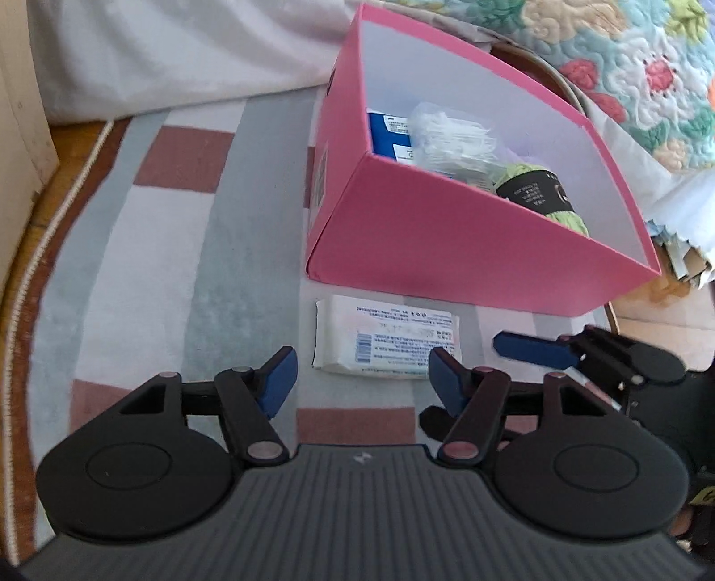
**Question:** In image coordinates, must the white tissue pack move up or down to reach the pink box near (391, 226)?
**Answer:** up

**Question:** Is the 7.5 centimeters opening of the gripper wide enough for the white tissue pack? Answer yes or no.
**Answer:** yes

